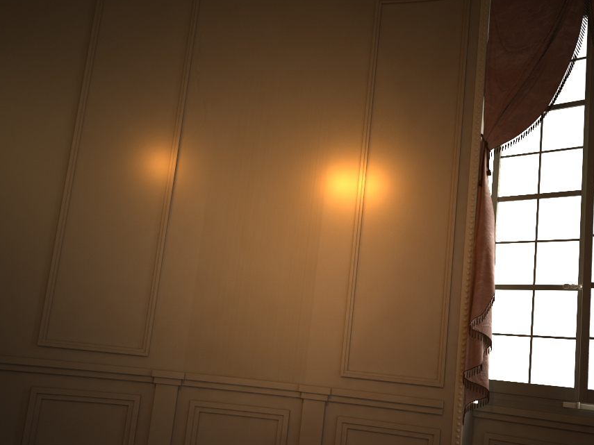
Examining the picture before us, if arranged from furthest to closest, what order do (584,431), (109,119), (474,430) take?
(109,119), (474,430), (584,431)

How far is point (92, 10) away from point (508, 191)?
321cm

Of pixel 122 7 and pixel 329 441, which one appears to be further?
pixel 122 7

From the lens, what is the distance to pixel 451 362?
3.91 metres

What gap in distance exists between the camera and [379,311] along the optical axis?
4.17 m

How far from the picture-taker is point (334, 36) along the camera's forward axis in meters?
4.75

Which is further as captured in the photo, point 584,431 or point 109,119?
point 109,119

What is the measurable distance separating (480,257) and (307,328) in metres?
1.27

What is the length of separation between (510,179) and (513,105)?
20.0 inches

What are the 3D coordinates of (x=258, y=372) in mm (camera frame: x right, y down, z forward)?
(-265, 1041, 4229)

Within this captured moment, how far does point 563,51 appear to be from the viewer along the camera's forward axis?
4026 millimetres

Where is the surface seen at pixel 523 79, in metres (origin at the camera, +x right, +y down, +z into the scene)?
(1.49, -0.94, 4.07)

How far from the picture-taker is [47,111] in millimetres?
4342

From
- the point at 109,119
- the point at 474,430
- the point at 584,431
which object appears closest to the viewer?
the point at 584,431

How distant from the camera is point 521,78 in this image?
4.07 metres

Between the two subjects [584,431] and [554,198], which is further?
[554,198]

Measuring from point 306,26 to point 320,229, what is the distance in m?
1.59

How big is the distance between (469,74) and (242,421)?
2.88 meters

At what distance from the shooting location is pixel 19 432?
3936 millimetres

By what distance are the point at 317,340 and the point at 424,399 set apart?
2.74 ft

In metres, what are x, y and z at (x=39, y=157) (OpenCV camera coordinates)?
(-1.73, -0.43, 4.27)

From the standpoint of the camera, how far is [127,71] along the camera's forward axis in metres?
4.58

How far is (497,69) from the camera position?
13.9 ft
